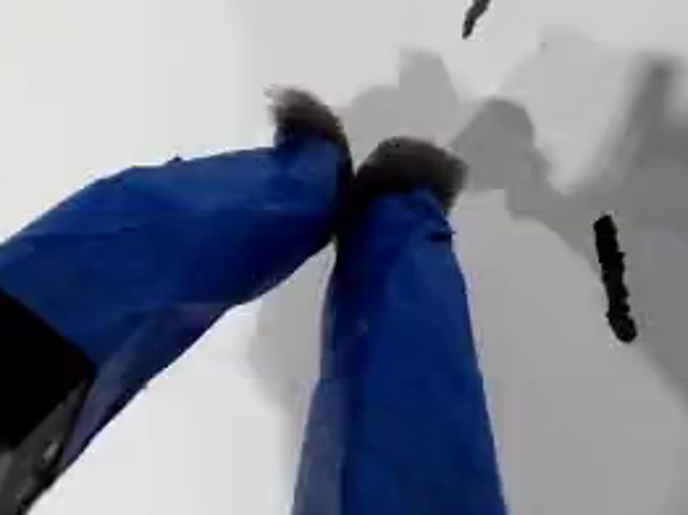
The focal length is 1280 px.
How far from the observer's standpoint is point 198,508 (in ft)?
0.725

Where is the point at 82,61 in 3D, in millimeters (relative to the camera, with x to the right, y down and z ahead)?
(-44, -33, 219)

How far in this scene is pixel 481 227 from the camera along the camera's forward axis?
187 mm

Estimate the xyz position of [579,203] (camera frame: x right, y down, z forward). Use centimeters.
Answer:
(3.3, -0.7, 17.9)

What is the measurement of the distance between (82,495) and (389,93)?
0.316 ft

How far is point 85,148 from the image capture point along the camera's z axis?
8.73 inches

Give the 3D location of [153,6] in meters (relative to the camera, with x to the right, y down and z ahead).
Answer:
(-0.031, -0.041, 0.210)

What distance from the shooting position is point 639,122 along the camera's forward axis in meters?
0.172

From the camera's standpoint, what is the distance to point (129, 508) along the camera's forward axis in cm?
22.8

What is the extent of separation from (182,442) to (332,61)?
71 mm

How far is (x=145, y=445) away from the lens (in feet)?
0.736

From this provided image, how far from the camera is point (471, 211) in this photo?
18.7 cm

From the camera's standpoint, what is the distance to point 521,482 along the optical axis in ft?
0.623

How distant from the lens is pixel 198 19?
0.677 ft
